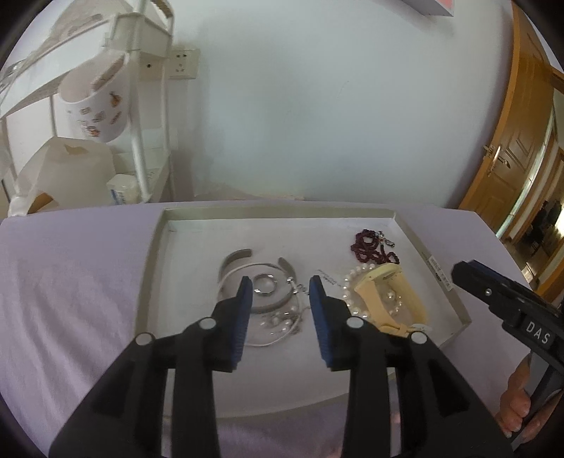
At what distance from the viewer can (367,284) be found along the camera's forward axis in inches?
6.70

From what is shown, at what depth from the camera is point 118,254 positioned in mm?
177

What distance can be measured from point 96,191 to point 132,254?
0.961 feet

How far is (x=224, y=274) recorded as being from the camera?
0.603 ft

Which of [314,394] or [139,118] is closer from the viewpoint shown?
[314,394]

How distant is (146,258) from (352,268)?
198 millimetres

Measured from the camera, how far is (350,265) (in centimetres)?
22.0

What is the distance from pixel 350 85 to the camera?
49.0 cm

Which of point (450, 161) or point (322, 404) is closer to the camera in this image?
point (322, 404)

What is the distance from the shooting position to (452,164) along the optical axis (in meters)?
0.763

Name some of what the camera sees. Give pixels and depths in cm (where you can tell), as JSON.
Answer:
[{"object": "shallow white tray", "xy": [155, 261], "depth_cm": 17.0}, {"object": "small silver ring", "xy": [265, 284]}]

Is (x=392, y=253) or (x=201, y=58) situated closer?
(x=392, y=253)

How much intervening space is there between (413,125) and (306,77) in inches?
17.09

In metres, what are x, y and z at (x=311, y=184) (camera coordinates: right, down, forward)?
(0.102, -0.151, 0.700)

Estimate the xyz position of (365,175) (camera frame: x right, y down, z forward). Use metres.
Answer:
(0.301, -0.194, 0.716)

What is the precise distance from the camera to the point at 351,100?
52.2 centimetres

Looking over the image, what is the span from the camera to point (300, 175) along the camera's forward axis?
26.36 inches

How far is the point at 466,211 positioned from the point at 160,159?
2.614 feet
